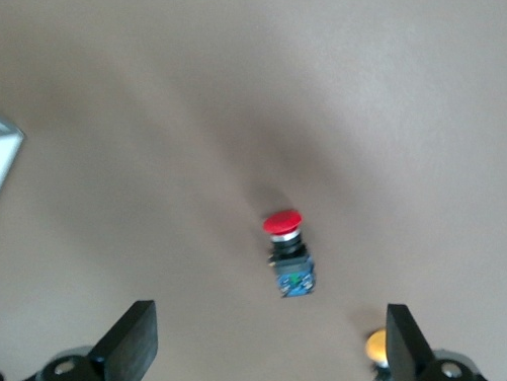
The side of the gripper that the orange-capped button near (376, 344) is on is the right.
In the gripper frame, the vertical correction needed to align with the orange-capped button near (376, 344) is 0.144m down.
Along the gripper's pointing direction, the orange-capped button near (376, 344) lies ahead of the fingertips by 0.220m.
